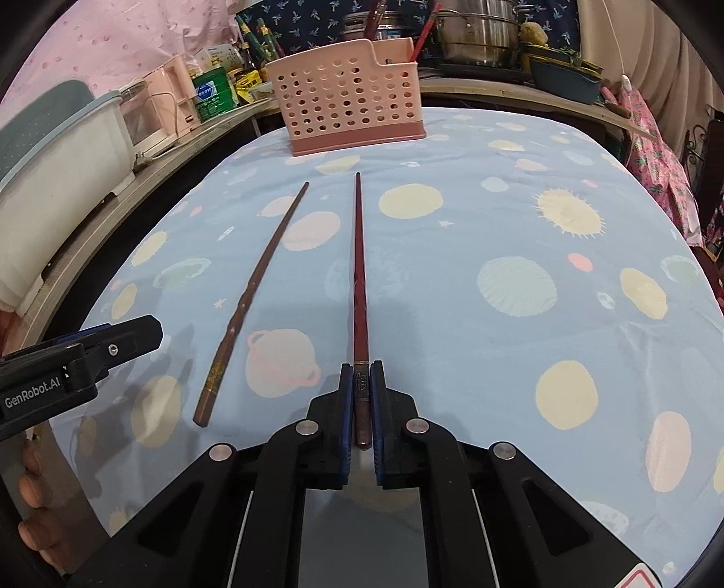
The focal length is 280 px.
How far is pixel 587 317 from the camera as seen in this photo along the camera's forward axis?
0.121 m

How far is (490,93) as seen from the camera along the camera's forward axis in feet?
1.460

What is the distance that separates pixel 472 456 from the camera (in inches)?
2.62

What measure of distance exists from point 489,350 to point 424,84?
0.649m

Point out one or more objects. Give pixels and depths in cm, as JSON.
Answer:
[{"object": "red chopstick", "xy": [359, 289], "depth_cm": 15.8}, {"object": "pink perforated holder", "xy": [348, 108], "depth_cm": 28.5}, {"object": "table", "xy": [520, 203], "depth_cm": 19.1}]

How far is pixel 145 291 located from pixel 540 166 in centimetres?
42.6

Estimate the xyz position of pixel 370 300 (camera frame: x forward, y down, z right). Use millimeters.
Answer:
(157, -2, 4)

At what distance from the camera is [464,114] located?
14.84 inches

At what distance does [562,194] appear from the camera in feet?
0.631

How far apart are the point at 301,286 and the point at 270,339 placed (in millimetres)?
40

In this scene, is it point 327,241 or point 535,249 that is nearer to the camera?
point 535,249

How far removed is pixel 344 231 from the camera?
0.202 meters

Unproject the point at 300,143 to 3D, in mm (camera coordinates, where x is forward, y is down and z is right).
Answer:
(331, -218, -87)

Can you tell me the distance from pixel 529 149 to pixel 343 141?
0.778 ft

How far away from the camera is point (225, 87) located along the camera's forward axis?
0.564 meters

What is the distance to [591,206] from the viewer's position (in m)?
0.178

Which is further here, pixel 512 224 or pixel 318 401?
pixel 512 224

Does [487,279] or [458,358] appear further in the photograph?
[487,279]
